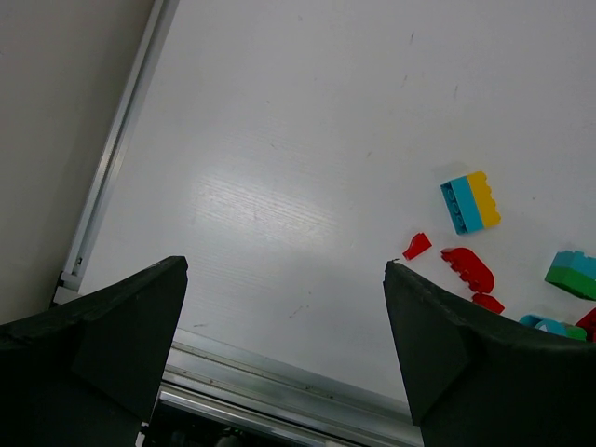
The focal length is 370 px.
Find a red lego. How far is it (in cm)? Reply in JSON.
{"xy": [464, 261], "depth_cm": 40.8}
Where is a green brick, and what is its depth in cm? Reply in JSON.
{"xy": [565, 278], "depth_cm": 40.4}
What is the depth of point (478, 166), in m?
0.44
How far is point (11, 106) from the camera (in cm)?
36.1
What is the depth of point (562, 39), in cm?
45.1
